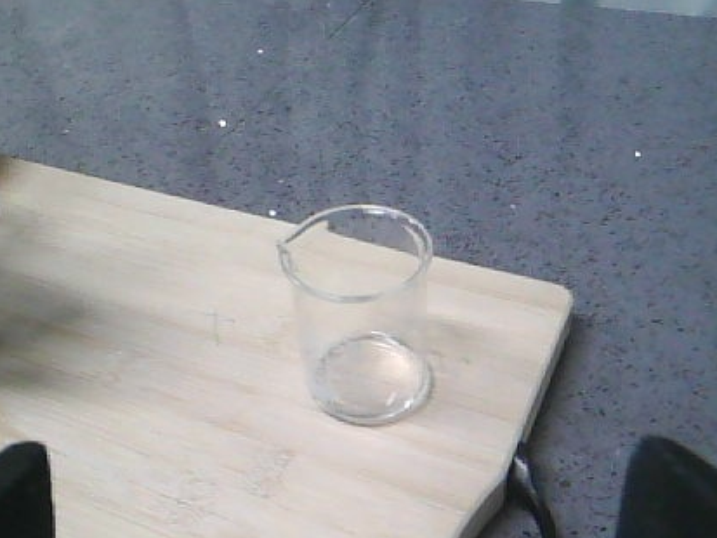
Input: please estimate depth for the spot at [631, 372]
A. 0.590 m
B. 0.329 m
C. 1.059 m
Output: B. 0.329 m
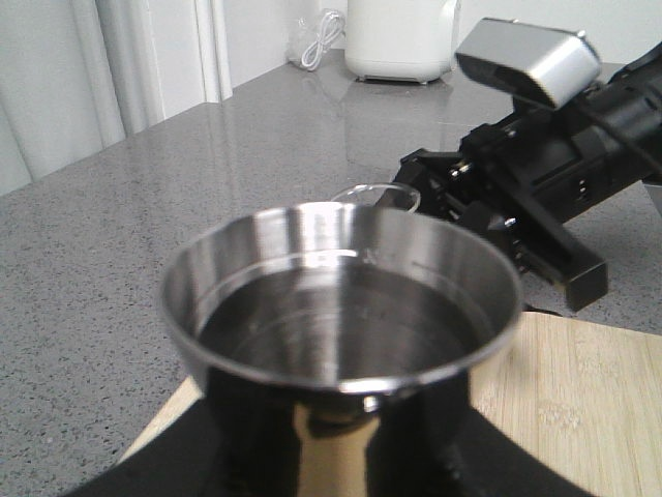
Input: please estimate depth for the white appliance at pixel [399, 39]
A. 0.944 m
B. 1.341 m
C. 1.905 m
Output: A. 0.944 m
